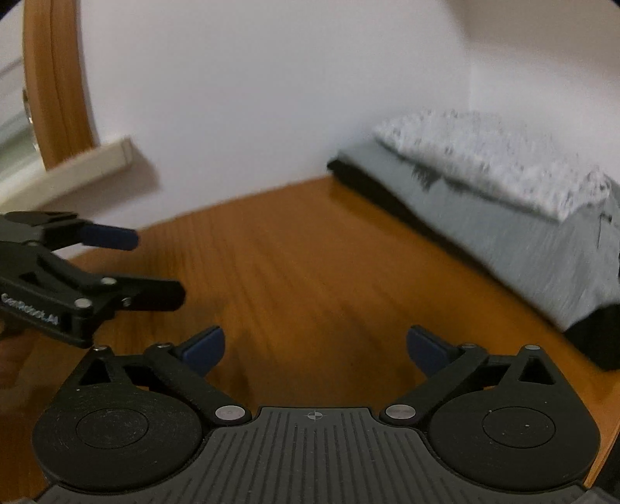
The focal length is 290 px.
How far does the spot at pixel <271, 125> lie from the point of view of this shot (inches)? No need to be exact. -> 12
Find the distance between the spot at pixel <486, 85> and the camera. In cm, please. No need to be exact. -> 37
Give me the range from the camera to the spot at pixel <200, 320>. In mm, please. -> 172
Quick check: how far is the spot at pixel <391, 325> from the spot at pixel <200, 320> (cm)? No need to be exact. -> 12
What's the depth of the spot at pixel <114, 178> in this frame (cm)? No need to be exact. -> 26
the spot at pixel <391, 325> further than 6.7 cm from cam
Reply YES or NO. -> YES
